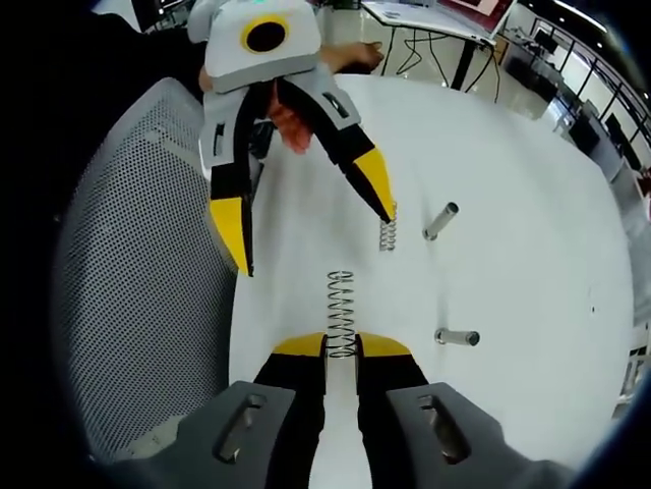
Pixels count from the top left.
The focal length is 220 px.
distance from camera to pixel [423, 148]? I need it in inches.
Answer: Approximately 10.3 inches.
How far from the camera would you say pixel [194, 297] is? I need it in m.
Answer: The camera is 0.188 meters from pixel [194, 297].
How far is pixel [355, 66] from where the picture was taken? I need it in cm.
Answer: About 38.2 centimeters.
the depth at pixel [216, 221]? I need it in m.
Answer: Looks like 0.113 meters.
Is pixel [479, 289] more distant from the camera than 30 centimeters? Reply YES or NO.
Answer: NO
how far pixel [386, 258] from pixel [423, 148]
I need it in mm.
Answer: Somewhere around 172 millimeters.
